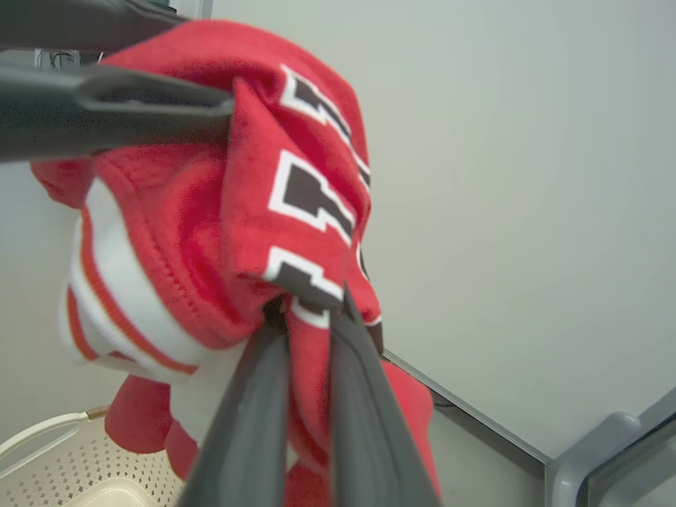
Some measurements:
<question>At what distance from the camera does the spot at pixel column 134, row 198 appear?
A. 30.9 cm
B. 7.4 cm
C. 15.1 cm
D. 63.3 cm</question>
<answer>B</answer>
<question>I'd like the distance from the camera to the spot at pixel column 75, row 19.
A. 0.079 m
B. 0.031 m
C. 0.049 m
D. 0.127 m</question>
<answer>A</answer>
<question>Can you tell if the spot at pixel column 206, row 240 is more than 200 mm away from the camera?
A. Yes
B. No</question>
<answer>B</answer>
